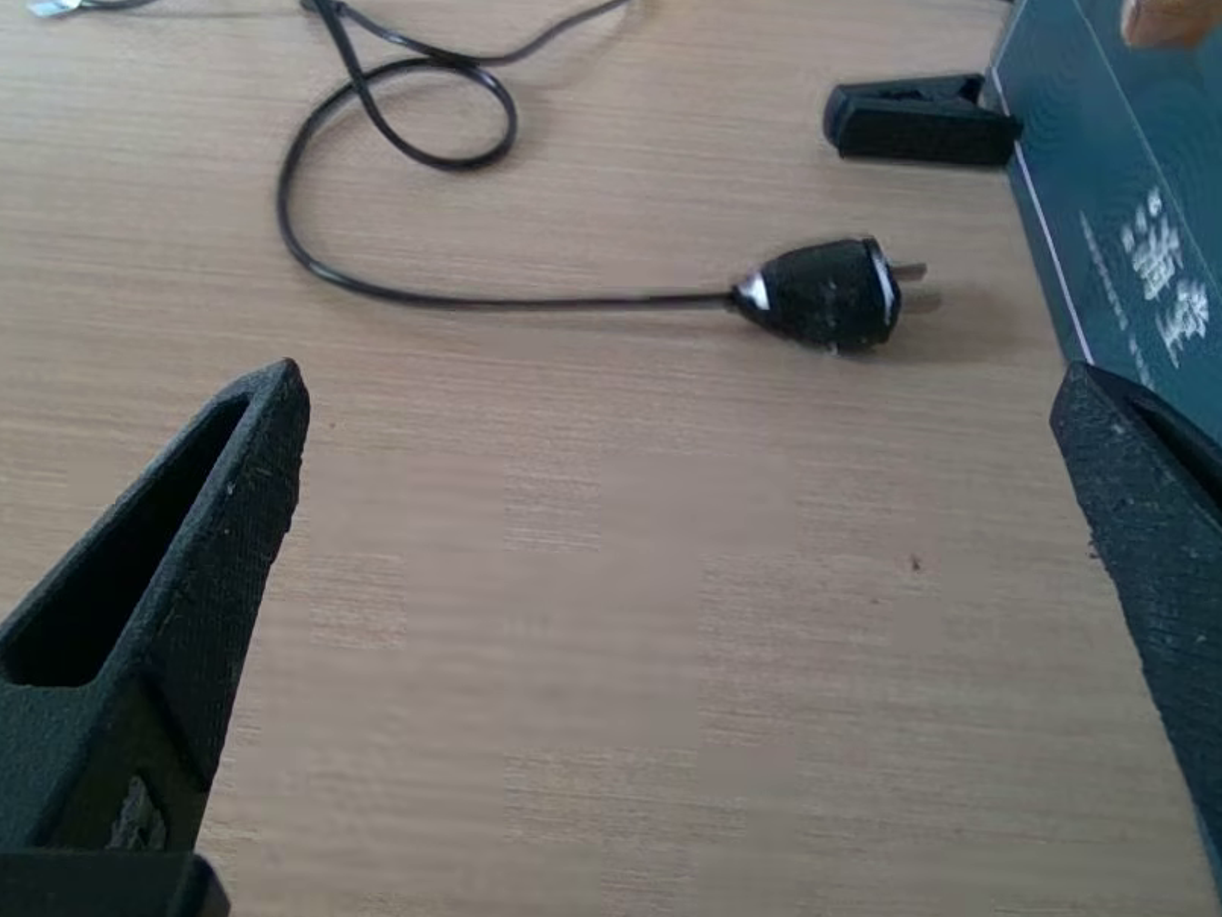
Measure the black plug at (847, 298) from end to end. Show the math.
True size ~ 3.8 cm
Edges: (773, 259), (894, 323)
Size in the image = sqrt((894 - 773)**2 + (323 - 259)**2) = 137 px
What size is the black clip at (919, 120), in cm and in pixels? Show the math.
True size ~ 6.7 cm
Edges: (825, 120), (1019, 120)
Size in the image = 1019 - 825 = 194 px
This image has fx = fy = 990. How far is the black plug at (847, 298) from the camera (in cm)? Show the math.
Distance from the camera = focal length * true size / size in the image = 990 * 3.8 / 137 = 27.5 cm
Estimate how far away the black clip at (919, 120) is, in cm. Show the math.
Distance from the camera = focal length * true size / size in the image = 990 * 6.7 / 194 = 34.2 cm
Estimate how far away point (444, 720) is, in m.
0.205
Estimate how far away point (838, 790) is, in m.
0.199
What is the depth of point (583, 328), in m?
0.285
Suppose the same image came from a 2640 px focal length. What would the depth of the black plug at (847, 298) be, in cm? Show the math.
Distance from the camera = focal length * true size / size in the image = 2640 * 3.8 / 137 = 73.2 cm
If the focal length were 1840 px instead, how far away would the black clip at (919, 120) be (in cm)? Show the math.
Distance from the camera = focal length * true size / size in the image = 1840 * 6.7 / 194 = 63.5 cm
